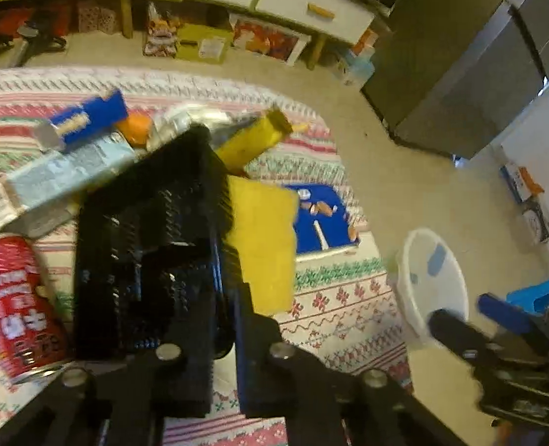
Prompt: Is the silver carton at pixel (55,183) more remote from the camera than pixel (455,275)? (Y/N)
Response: N

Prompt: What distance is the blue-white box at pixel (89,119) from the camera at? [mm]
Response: Looks like 161 millimetres.

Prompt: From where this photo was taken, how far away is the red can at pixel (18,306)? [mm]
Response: I'd say 115 millimetres.

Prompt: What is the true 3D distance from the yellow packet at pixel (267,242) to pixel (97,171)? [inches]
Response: About 4.8 inches apart.

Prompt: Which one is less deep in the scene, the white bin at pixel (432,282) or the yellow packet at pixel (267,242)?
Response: The yellow packet, by the look of it.

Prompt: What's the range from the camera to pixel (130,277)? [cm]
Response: That's 15.5 centimetres.

